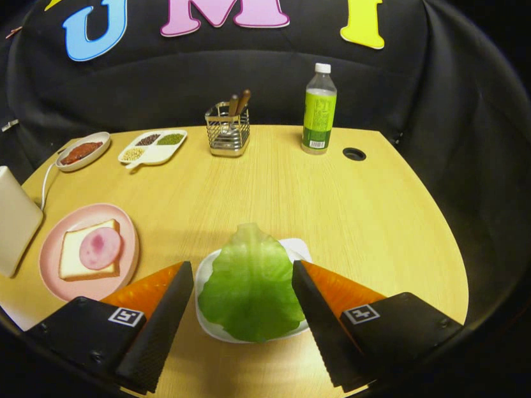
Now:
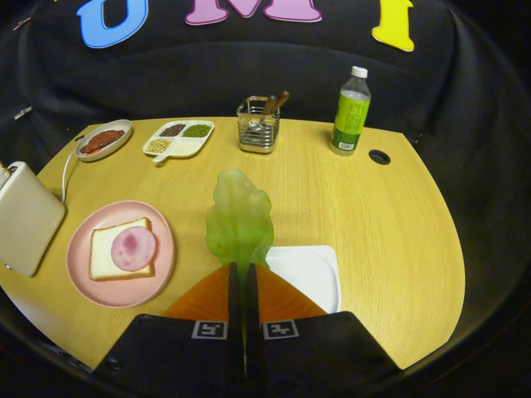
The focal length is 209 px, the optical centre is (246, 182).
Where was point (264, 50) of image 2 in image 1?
[235, 58]
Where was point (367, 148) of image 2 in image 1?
[341, 146]
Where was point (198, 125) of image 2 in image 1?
[172, 134]
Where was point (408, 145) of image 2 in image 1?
[385, 142]
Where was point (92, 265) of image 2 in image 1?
[62, 265]
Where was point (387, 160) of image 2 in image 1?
[362, 157]
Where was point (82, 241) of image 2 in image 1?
[55, 242]
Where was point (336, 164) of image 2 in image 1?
[308, 163]
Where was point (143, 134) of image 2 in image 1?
[120, 145]
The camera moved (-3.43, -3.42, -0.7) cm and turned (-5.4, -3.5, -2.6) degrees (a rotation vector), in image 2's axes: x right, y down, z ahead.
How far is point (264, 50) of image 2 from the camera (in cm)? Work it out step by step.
In image 1: (235, 58)
Lens distortion: too large to triangulate
Depth ≈ 47.5 cm
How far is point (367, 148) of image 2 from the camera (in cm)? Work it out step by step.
In image 1: (341, 146)
Lens distortion: too large to triangulate
Depth ≈ 44.7 cm
